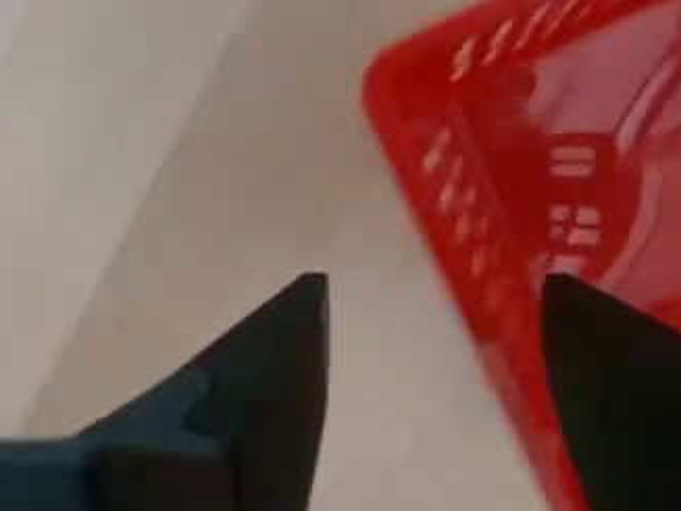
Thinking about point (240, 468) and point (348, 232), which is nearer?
point (240, 468)

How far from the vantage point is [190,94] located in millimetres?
158

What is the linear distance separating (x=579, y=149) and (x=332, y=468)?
0.334 ft

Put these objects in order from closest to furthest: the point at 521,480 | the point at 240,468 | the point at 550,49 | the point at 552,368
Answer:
the point at 240,468 → the point at 552,368 → the point at 550,49 → the point at 521,480

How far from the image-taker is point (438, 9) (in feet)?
0.489

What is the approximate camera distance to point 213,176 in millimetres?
163

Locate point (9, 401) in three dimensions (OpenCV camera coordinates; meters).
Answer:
(-0.087, 0.038, 0.183)

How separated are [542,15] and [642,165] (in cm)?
4.0

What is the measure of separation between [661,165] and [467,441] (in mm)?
83

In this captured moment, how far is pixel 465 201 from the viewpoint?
0.154 meters

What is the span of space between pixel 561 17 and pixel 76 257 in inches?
5.05

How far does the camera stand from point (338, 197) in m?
0.162

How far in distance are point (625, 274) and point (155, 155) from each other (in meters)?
0.114

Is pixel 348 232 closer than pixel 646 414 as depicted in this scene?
No

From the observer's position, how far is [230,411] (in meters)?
0.067

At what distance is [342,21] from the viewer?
0.496 ft

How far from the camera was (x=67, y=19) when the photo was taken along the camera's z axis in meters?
0.156

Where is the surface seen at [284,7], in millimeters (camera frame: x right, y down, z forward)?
(-13, -56, 151)

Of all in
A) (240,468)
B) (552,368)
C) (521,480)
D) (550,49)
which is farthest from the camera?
(521,480)

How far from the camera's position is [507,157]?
151 mm

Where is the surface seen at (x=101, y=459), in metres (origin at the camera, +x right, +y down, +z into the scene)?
(-0.013, 0.011, 0.038)

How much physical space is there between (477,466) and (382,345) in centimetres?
4.1

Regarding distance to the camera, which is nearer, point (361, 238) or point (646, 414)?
point (646, 414)
